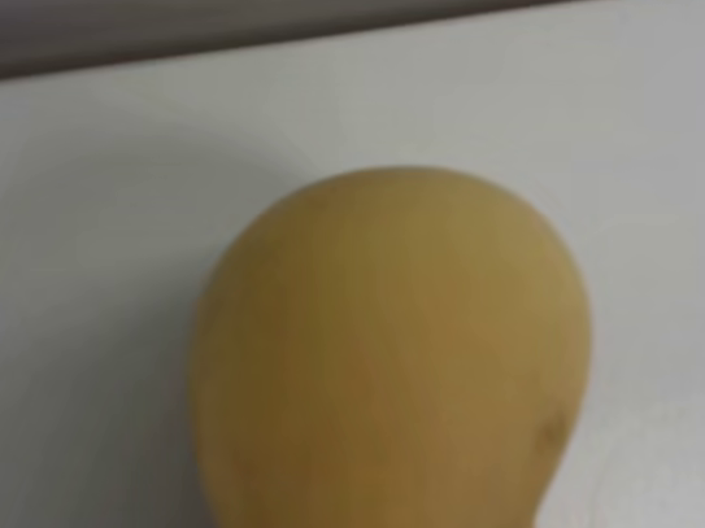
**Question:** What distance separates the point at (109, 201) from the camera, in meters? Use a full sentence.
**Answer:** From the viewpoint of this photo, the point at (109, 201) is 0.130 meters away.

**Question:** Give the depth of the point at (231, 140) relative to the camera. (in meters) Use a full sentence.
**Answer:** The camera is separated from the point at (231, 140) by 0.133 meters.

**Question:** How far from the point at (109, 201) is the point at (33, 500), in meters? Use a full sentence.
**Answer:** A straight line from the point at (33, 500) to the point at (109, 201) would be 0.048 meters long.

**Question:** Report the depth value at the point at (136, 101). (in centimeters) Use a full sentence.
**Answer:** Measured from the camera, the point at (136, 101) is 13.2 centimeters away.

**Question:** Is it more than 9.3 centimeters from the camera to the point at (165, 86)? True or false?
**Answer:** True.

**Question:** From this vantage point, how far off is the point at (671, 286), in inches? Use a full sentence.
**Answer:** Along the camera's viewing axis, the point at (671, 286) is 5.7 inches out.

